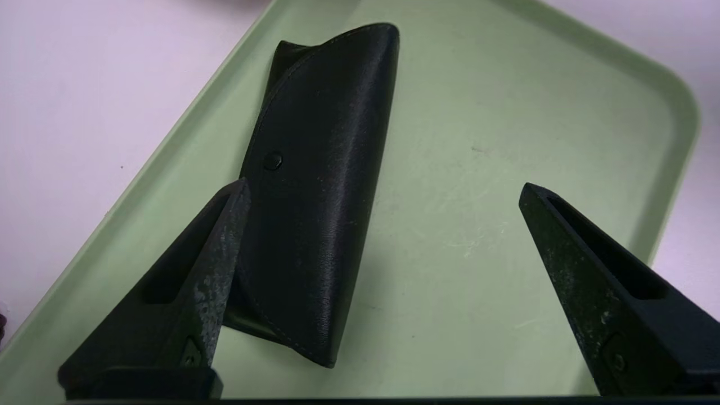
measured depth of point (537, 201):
11 centimeters
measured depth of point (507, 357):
19 centimeters
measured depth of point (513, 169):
22 centimeters
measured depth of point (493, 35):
24 centimeters
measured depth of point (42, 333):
18 centimeters
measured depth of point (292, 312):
16 centimeters
